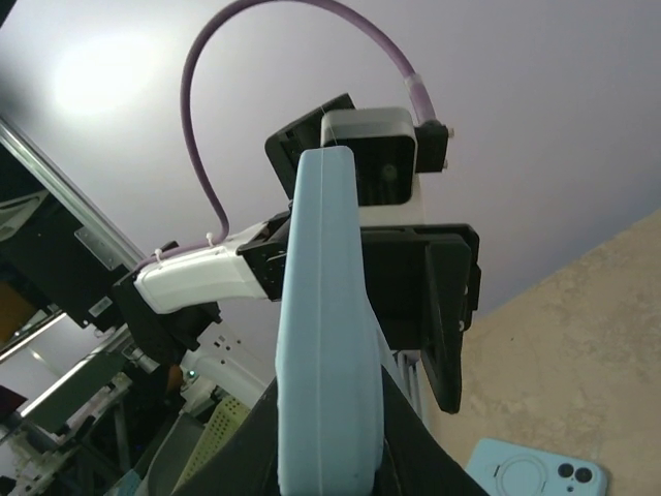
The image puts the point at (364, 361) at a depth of 6 centimetres.
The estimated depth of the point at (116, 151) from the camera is 75 centimetres.
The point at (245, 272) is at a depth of 36 centimetres.
